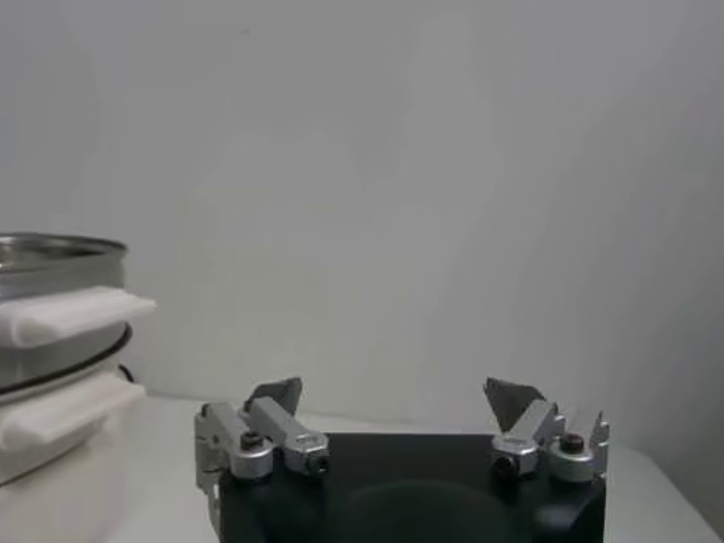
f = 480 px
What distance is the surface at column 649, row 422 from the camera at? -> Roughly 53.7 cm.
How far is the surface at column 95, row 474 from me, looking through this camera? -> About 35.0 cm.
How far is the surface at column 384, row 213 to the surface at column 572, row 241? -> Roughly 21.1 cm in a straight line.
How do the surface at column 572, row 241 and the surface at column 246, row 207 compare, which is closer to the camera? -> The surface at column 572, row 241, it seems.
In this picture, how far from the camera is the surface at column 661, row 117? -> About 48.9 cm.
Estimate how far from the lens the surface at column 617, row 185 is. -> Roughly 50.6 cm from the viewpoint.
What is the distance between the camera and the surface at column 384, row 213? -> The depth is 55.7 cm.
